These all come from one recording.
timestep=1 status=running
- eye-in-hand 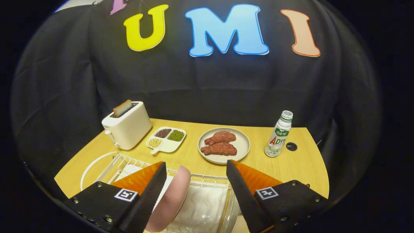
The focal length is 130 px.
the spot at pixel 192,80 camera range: 59.7 cm
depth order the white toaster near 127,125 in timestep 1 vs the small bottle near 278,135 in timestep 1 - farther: the white toaster
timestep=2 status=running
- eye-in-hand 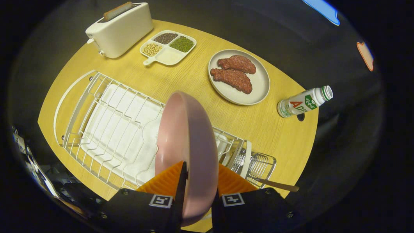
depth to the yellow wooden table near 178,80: 32.6 cm
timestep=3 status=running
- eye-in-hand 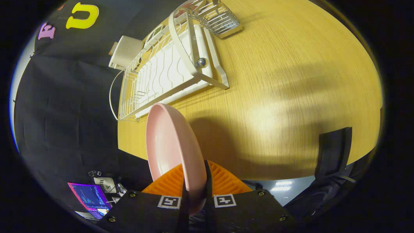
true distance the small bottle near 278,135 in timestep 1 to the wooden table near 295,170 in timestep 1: 16.7 cm
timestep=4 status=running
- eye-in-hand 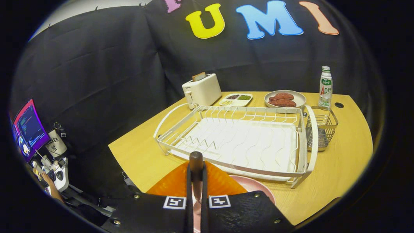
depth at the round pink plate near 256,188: 19.0 cm
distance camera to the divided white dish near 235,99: 66.0 cm
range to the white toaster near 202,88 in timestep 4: 62.2 cm
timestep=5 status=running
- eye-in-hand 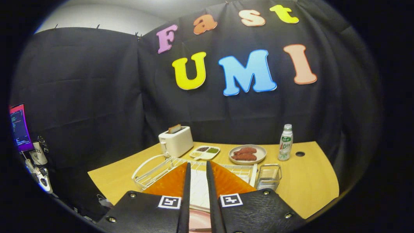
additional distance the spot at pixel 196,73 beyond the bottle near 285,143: 45.6 cm
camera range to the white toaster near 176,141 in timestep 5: 70.2 cm
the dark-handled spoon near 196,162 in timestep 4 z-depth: 10.9 cm
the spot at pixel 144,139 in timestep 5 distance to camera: 121.1 cm
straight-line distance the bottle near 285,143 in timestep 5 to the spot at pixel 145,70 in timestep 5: 131.8 cm
